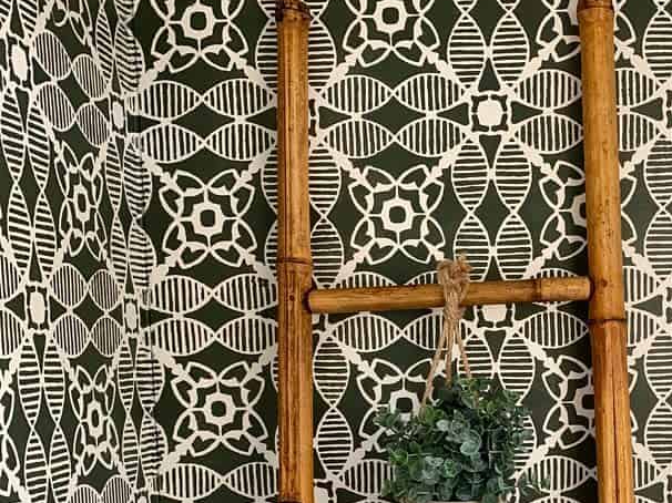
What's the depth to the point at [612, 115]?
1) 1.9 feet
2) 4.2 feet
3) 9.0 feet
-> 3) 9.0 feet
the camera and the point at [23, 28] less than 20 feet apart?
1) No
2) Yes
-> 2) Yes
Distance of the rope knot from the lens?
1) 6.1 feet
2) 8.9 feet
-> 2) 8.9 feet
